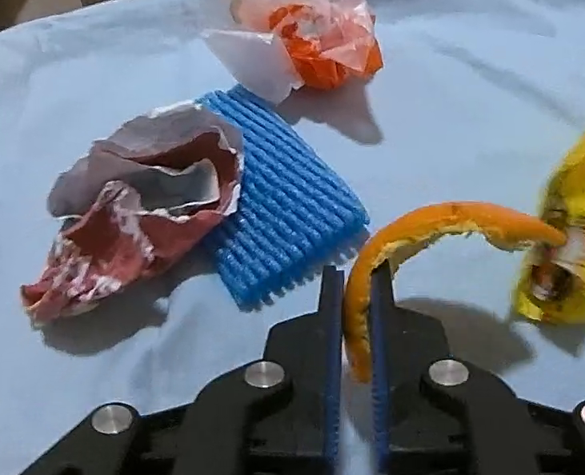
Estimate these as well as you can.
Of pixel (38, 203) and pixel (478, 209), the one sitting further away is pixel (38, 203).
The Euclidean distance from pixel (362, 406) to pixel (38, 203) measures 14.8 centimeters.
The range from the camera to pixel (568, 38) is 22.0 centimeters.
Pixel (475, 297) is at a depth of 15.5 centimeters.
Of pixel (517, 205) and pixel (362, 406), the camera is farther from pixel (517, 205).
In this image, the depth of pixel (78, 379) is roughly 14.9 centimeters.
